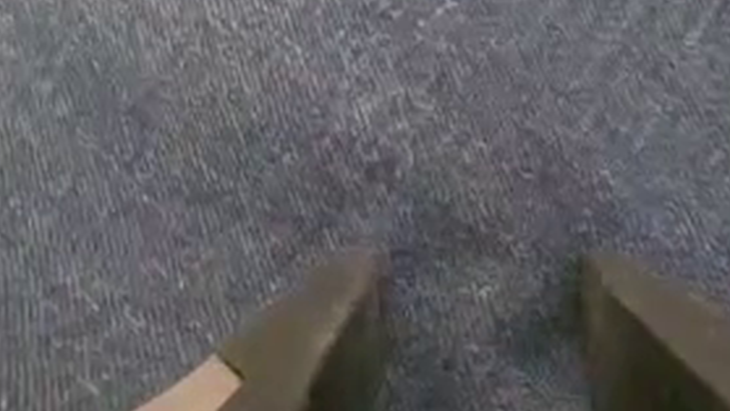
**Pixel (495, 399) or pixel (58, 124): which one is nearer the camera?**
pixel (495, 399)

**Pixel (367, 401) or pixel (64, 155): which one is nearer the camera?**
pixel (367, 401)

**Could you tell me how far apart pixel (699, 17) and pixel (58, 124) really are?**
10.1 cm

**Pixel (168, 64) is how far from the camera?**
13.5 cm

